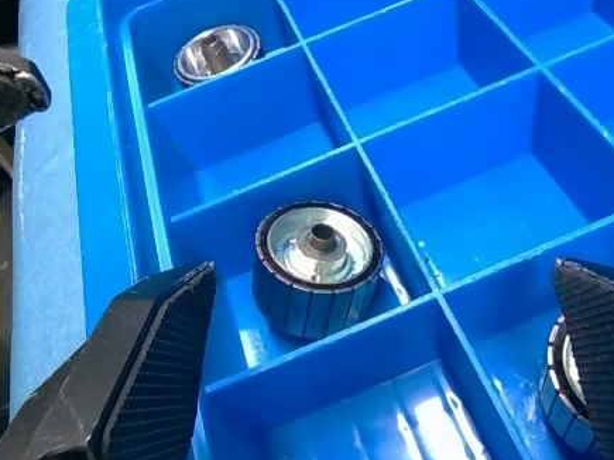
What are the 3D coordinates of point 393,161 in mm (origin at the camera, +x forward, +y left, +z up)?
(161, -25, 20)

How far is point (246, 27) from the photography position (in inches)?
8.26

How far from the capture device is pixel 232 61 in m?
0.203

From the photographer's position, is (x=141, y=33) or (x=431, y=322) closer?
(x=431, y=322)

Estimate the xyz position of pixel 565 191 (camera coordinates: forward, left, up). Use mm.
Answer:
(165, -78, 12)

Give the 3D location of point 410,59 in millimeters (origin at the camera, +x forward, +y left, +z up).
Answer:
(196, -37, 61)

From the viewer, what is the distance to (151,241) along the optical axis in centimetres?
14.3

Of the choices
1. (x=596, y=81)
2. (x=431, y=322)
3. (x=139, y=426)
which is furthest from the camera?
(x=596, y=81)

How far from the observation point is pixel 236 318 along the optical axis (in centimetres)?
16.9

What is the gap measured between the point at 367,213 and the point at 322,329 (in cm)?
3.9

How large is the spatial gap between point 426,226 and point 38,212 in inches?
5.88

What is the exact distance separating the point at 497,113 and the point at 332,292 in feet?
0.237

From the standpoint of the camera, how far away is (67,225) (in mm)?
211

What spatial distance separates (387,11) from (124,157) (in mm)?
96

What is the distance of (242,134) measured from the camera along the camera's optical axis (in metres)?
0.200

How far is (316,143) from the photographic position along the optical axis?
0.199m

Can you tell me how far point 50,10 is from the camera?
1.007 feet

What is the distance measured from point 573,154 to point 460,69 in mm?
63

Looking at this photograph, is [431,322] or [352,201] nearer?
[431,322]

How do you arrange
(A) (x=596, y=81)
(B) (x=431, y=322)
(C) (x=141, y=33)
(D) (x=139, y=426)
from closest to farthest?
(D) (x=139, y=426)
(B) (x=431, y=322)
(A) (x=596, y=81)
(C) (x=141, y=33)

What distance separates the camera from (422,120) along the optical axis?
153mm

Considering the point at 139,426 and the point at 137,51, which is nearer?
the point at 139,426
